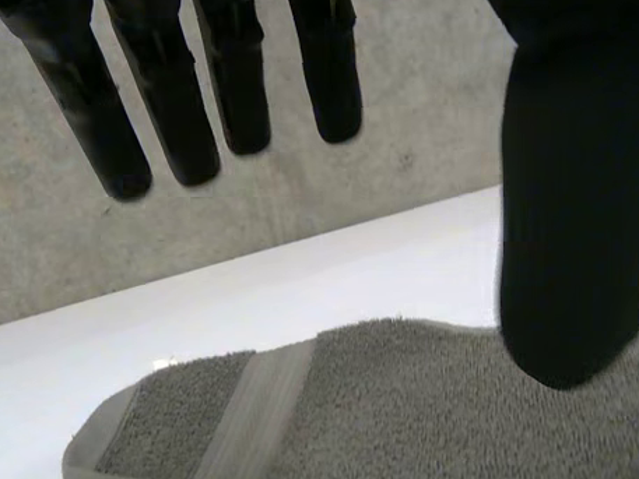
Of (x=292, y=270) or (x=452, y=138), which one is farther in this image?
(x=452, y=138)

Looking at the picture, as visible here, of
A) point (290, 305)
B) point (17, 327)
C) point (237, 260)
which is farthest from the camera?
point (237, 260)

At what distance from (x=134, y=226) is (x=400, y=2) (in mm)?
468

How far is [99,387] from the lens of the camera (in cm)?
44.0

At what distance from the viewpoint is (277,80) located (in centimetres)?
72.6

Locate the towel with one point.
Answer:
[408,446]

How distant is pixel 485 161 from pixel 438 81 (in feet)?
0.49

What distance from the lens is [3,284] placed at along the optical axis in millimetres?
653

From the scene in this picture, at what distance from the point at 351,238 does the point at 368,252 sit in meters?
0.07

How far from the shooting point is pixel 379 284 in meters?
0.56

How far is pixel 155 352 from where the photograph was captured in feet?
1.62

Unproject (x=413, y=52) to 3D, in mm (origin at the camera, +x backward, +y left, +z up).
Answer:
(-786, -132, 264)

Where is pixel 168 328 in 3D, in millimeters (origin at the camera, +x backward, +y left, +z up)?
(-546, 151, -90)

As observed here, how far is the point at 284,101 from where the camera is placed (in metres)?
0.73

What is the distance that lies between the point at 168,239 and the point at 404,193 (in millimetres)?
347

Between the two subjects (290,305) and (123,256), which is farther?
(123,256)

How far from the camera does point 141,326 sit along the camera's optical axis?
567mm

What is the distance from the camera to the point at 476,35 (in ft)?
2.67
